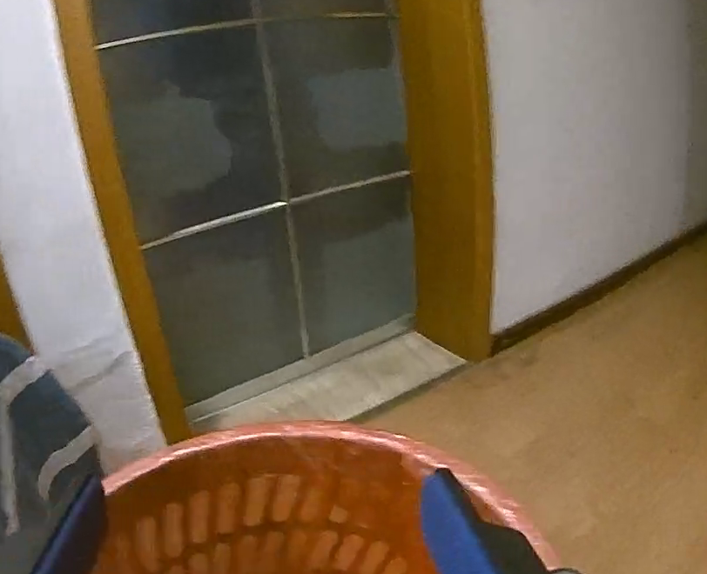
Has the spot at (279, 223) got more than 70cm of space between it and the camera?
Yes
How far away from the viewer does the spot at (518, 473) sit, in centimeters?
124.6cm
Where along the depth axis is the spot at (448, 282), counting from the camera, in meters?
1.668m
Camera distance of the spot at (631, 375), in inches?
62.5in
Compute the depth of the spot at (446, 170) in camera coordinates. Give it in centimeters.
152.1cm
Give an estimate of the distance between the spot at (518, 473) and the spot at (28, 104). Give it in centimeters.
134.2cm
